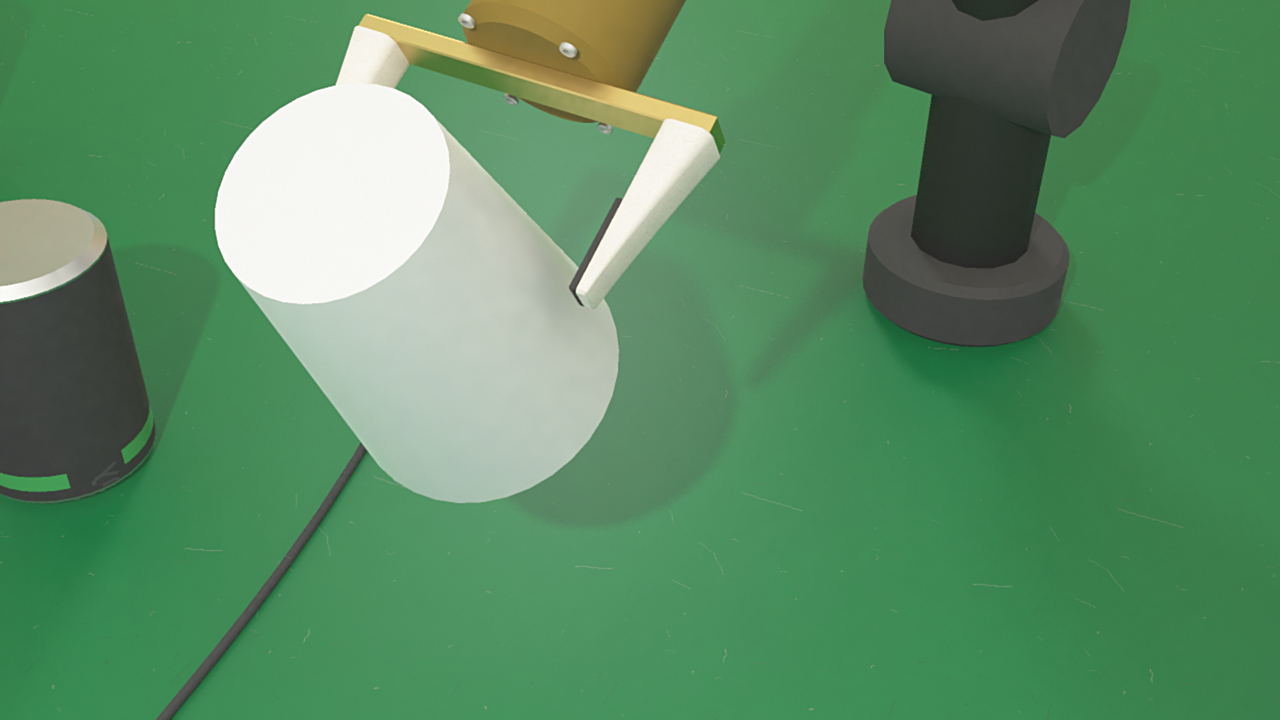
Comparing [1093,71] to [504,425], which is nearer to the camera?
[504,425]

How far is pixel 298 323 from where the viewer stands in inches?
13.58

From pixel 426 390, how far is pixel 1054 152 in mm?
592

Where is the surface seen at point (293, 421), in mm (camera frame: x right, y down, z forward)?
(-158, 28, 646)

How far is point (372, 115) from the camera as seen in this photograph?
352 mm

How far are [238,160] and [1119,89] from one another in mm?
718

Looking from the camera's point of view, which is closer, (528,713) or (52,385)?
(528,713)

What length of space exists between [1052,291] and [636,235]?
0.369 m

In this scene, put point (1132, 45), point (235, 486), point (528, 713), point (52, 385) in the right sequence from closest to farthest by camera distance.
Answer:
1. point (528, 713)
2. point (52, 385)
3. point (235, 486)
4. point (1132, 45)

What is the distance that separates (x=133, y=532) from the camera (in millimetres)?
588

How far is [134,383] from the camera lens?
0.601m

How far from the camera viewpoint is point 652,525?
23.41 inches

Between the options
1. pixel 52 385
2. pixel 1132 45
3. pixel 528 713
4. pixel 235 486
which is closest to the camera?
pixel 528 713

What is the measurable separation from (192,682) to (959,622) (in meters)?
0.291

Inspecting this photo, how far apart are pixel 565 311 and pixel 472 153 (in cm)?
47.0

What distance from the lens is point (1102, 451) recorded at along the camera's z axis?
0.636 metres

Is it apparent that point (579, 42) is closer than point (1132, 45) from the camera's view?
Yes

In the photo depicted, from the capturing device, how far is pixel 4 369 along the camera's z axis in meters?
0.553

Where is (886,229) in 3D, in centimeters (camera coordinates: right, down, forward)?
(12.5, -6.6, 71.9)

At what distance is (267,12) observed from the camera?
101.1 centimetres

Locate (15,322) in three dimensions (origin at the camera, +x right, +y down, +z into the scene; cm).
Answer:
(-23.9, -1.4, 54.2)

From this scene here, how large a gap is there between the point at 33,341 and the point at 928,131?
406mm

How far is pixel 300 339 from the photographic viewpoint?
355mm
